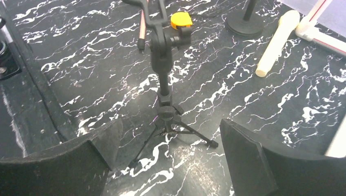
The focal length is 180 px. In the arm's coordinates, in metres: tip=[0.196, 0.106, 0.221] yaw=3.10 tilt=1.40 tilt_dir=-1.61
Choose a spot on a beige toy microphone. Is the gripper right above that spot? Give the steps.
Beige toy microphone: pixel (277, 40)
Where the gripper would land: (171, 166)
Gap right in the image ≈ 0.269 m
Gap up in the image ≈ 0.289 m
Image right, in the arm's axes = (cos(yaw), sin(yaw)) = (cos(3.10), sin(3.10)) = (-0.999, 0.042)
Image up, in the arm's axes = (-sin(yaw), cos(yaw)) = (-0.042, -0.999)
Move = gap right · image right + gap up · image up = 0.269 · (-0.999, 0.042) + 0.289 · (-0.042, -0.999) = (-0.281, -0.277) m
New position = tip + move = (0.196, 0.106) + (-0.281, -0.277) = (-0.085, -0.171) m
Distance to move = √((-0.281)² + (-0.277)²) = 0.395 m
Lined up (within 0.02 m)? 0.395 ≥ 0.02, so no
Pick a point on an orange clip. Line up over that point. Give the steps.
Orange clip: pixel (181, 19)
Where the gripper would land: (171, 166)
Gap right in the image ≈ 0.030 m
Gap up in the image ≈ 0.388 m
Image right, in the arm's axes = (cos(yaw), sin(yaw)) = (cos(3.10), sin(3.10)) = (-0.999, 0.042)
Image up, in the arm's axes = (-sin(yaw), cos(yaw)) = (-0.042, -0.999)
Move = gap right · image right + gap up · image up = 0.030 · (-0.999, 0.042) + 0.388 · (-0.042, -0.999) = (-0.046, -0.386) m
New position = tip + move = (0.196, 0.106) + (-0.046, -0.386) = (0.150, -0.280) m
Distance to move = √((-0.046)² + (-0.386)²) = 0.389 m
Lined up to begin with (within 0.02 m)? 0.389 ≥ 0.02, so no
